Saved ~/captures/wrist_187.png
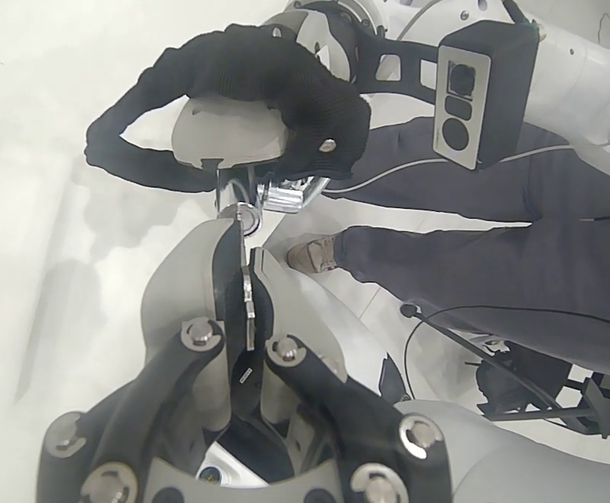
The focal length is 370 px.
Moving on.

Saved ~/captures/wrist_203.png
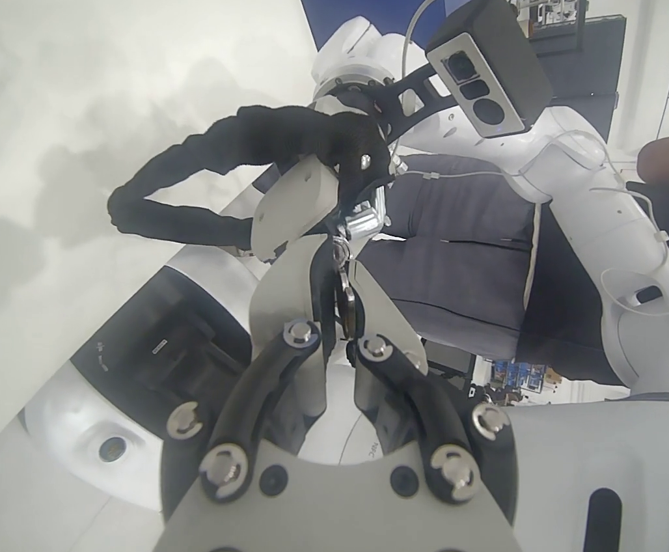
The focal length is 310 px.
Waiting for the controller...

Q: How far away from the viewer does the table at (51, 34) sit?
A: 249 mm
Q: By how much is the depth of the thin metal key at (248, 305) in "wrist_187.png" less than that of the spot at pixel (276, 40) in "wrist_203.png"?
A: 339 mm
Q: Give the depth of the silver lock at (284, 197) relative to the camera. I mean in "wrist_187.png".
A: 164 mm
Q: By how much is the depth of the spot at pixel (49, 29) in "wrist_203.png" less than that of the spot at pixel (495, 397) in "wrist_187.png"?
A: 1399 mm
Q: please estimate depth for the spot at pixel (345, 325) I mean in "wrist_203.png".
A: 117 mm
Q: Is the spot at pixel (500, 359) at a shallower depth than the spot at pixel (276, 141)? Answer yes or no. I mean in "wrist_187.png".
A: no
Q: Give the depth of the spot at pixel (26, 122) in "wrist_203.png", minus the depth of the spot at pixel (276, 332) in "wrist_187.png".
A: 153 mm
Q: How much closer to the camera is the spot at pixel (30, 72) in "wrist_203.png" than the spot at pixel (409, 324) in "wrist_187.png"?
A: 1382 mm
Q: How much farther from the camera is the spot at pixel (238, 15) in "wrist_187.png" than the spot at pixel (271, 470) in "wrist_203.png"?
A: 397 mm
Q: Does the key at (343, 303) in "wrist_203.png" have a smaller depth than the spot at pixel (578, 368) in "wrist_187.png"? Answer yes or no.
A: yes
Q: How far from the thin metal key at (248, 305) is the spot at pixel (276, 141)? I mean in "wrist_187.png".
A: 69 mm
